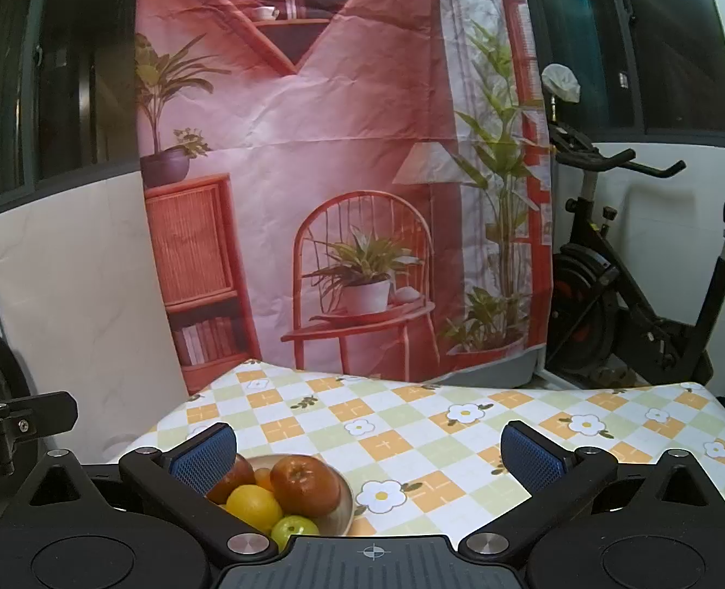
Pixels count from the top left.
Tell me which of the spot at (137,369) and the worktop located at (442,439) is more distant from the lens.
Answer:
The more distant is the spot at (137,369).
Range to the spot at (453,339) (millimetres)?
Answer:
The spot at (453,339) sits about 1258 millimetres away.
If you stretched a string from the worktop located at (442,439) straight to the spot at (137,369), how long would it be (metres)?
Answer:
They're about 1.086 metres apart.
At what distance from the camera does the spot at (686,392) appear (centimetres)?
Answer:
Somewhere near 50.4 centimetres.
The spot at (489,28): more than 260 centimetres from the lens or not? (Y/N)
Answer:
N
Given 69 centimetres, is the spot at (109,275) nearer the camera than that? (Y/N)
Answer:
N
